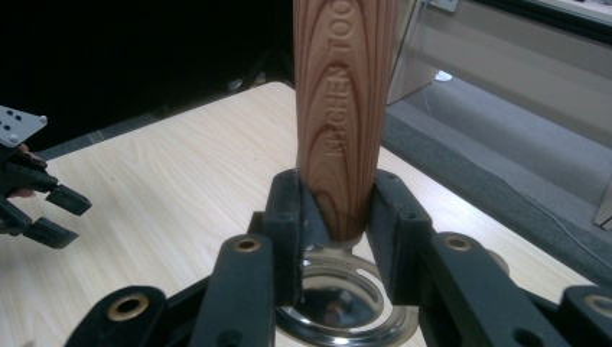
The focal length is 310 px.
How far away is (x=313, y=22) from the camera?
7.3 cm

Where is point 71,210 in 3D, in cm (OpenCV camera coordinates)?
(-28.0, 4.4, 37.3)

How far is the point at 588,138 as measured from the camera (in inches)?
54.33

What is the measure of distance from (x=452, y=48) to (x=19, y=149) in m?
1.76

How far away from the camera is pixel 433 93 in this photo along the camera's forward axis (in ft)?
7.31

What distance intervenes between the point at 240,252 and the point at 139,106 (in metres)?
1.32

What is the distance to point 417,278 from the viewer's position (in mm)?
79

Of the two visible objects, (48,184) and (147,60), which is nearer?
(48,184)

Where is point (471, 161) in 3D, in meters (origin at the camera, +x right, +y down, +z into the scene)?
(0.920, -0.067, 1.734)

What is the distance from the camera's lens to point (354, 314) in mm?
93

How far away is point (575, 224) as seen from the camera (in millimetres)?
1481

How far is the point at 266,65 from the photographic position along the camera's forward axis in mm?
1680

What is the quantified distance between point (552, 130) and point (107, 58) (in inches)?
98.21

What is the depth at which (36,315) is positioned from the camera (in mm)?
325

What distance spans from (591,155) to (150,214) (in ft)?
8.03

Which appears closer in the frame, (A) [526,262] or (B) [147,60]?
(A) [526,262]

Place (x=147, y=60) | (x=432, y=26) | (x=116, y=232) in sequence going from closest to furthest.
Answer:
1. (x=116, y=232)
2. (x=147, y=60)
3. (x=432, y=26)
